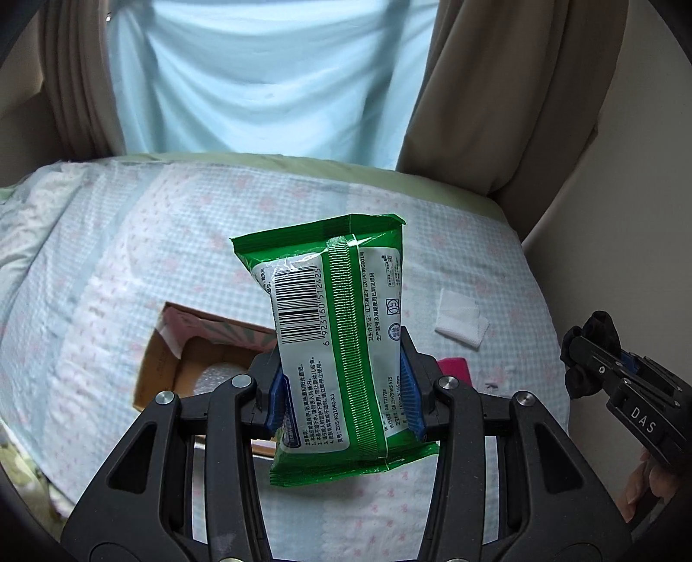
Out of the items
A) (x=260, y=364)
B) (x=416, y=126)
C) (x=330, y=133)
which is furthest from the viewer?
(x=330, y=133)

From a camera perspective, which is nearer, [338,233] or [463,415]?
[463,415]

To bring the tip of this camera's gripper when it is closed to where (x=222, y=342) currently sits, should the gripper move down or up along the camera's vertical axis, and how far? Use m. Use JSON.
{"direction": "down", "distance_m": 0.094}

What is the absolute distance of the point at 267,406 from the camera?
0.070 metres

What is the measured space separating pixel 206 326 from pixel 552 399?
27.66 inches

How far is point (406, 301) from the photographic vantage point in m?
0.518

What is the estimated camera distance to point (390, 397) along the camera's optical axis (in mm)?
90

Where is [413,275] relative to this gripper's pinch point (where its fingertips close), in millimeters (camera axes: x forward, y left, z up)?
(427, -142, 14)

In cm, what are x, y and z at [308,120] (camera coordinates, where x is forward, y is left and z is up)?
(87.5, 14.0, 53.2)

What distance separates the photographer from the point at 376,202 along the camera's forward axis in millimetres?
672

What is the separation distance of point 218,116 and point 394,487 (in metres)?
1.215

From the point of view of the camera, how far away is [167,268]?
1.557ft

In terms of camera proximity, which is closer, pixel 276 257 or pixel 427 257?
pixel 276 257

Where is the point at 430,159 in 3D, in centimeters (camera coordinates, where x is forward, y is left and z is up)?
(77.2, -26.5, 33.6)

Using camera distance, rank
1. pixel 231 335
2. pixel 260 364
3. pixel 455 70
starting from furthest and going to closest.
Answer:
pixel 455 70 > pixel 231 335 > pixel 260 364

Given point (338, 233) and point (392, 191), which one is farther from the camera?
point (392, 191)

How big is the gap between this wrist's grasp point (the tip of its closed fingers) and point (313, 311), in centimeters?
4.4

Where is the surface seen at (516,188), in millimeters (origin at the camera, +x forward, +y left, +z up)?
(749, -579, 262)

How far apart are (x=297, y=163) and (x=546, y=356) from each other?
2.776 ft

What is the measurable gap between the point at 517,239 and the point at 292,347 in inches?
32.32

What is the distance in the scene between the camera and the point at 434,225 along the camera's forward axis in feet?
2.167

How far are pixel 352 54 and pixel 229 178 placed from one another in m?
0.563

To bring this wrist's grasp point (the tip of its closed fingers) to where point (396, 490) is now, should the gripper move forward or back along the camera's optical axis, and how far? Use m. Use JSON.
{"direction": "forward", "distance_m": 0.170}

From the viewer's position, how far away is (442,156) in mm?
747

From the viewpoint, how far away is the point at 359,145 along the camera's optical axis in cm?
96.1

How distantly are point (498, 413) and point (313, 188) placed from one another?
0.671 metres

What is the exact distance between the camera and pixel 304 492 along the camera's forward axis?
28.5cm
